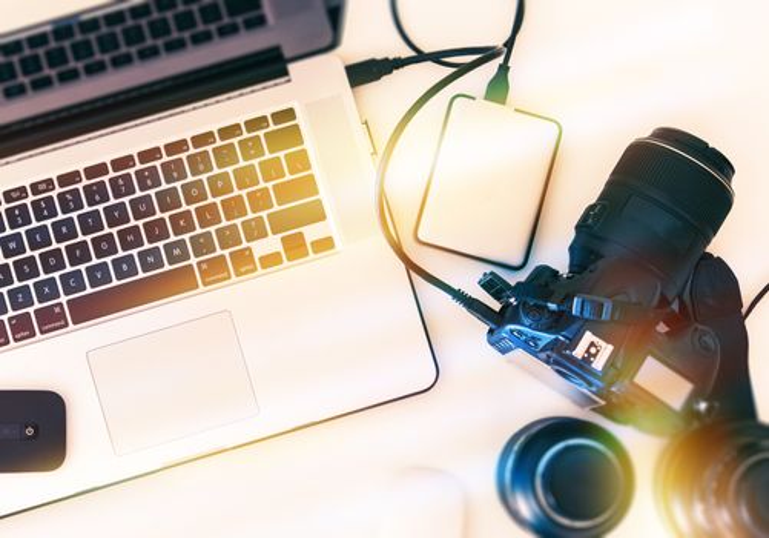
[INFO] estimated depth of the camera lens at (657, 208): 82.6 cm
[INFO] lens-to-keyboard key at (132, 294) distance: 87.3 cm
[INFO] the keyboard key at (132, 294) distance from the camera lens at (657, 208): 35.9 cm
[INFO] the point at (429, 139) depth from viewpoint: 90.7 cm
